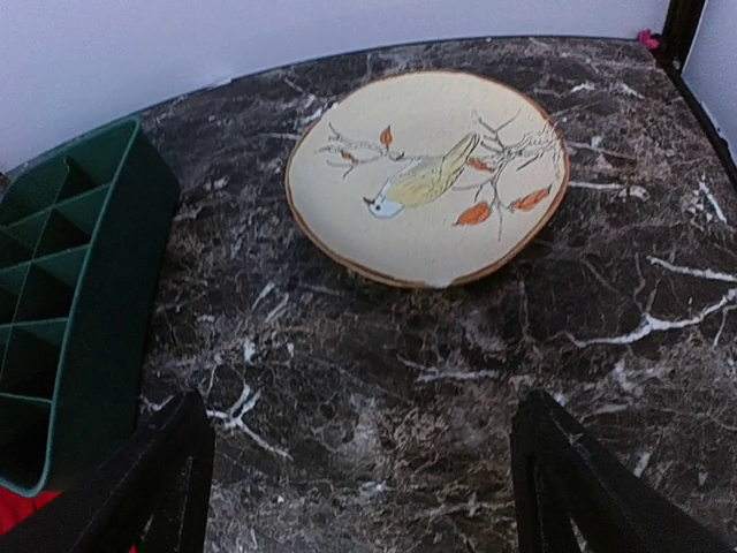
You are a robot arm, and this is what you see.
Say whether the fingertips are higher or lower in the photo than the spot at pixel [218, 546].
Higher

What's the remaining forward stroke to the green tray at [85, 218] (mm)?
229 millimetres

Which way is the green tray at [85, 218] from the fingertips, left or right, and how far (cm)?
Left: 25.6 centimetres

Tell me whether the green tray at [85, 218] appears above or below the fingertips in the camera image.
Above

